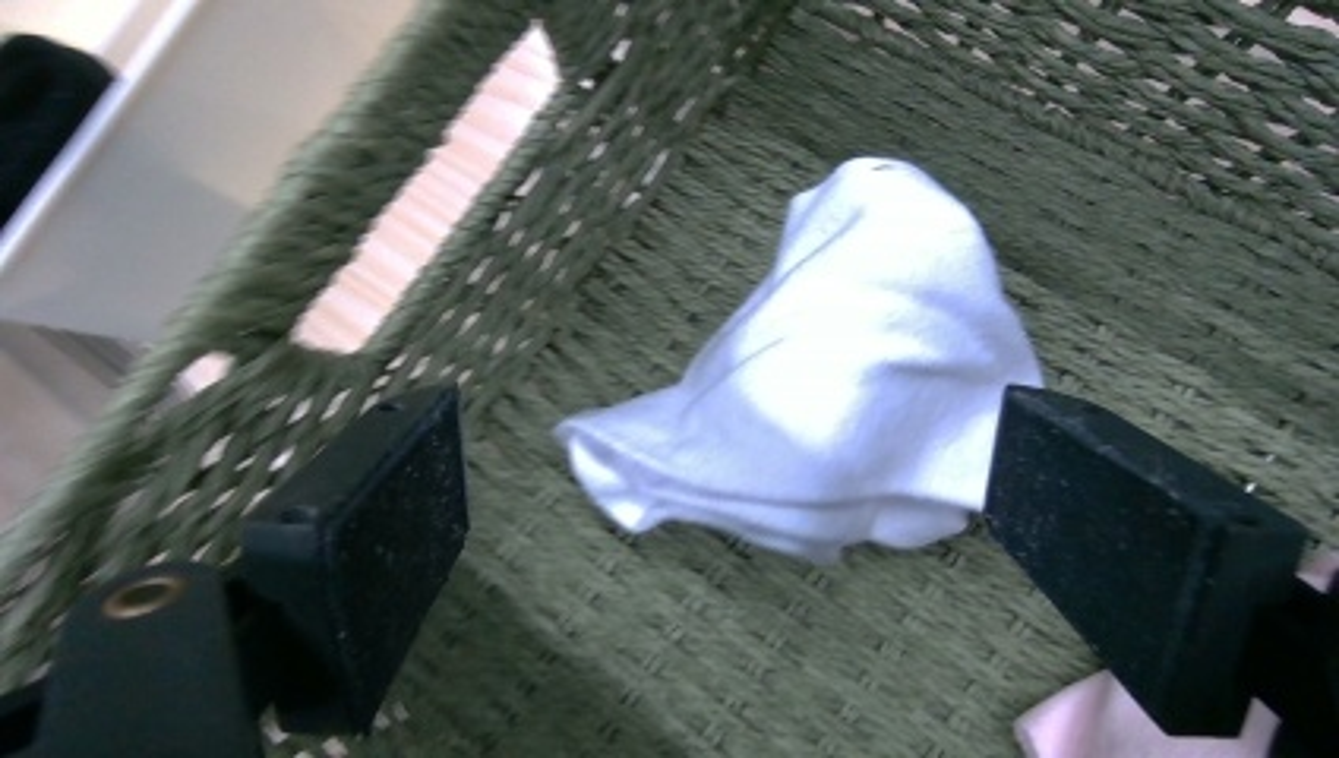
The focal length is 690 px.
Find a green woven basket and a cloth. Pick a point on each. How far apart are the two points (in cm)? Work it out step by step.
Green woven basket: pixel (1122, 121), depth: about 18.9 cm
Cloth: pixel (810, 450), depth: about 14.1 cm
Difference across the image: about 13.0 cm
Depth difference = 18.9 - 14.1 = 4.8 cm
Total distance = sqrt(difference across the image^2 + depth difference^2) = sqrt(13.0^2 + 4.8^2) = 13.9 cm
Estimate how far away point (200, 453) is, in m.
0.125
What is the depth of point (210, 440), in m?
0.125
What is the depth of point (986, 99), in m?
0.209
